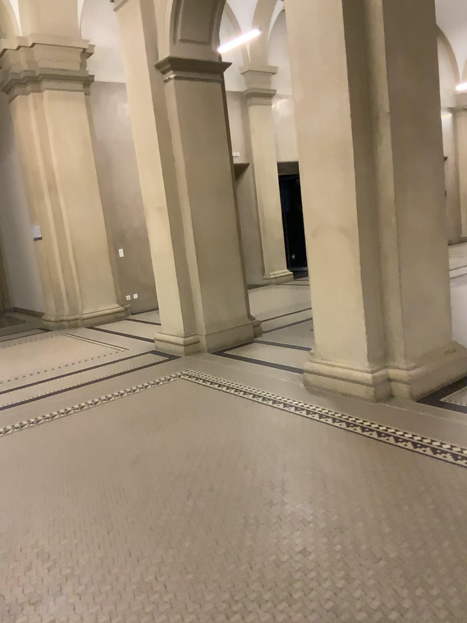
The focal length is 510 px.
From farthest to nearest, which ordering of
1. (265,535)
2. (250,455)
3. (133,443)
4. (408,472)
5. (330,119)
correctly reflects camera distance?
(330,119)
(133,443)
(250,455)
(408,472)
(265,535)

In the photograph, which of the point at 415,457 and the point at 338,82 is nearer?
the point at 415,457

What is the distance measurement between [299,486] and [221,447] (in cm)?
71

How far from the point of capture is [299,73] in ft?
12.5

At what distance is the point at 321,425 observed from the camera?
3443 mm

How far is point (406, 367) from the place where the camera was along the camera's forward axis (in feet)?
12.8

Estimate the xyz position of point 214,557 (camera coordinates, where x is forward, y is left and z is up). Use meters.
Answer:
(2.21, 0.08, -1.08)

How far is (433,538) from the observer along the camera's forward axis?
2168 mm

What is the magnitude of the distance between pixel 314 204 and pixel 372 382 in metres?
1.44

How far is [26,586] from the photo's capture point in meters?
2.15

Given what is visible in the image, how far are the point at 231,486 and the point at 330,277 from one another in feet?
6.21

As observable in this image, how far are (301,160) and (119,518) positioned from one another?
9.32ft

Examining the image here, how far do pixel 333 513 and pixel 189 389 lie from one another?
229cm

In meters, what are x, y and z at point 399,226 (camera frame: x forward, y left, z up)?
(3.84, -1.24, 0.58)

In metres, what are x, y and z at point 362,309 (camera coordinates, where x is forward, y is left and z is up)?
(3.82, -0.96, -0.03)

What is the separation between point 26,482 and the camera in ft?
10.3

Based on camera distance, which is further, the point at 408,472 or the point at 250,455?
the point at 250,455

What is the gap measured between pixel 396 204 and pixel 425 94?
83 centimetres

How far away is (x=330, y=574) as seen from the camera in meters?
2.02

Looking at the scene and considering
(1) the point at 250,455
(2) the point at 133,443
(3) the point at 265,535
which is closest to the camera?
(3) the point at 265,535

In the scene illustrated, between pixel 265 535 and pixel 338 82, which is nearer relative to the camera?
pixel 265 535

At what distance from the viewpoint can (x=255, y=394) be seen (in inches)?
166

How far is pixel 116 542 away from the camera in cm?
239
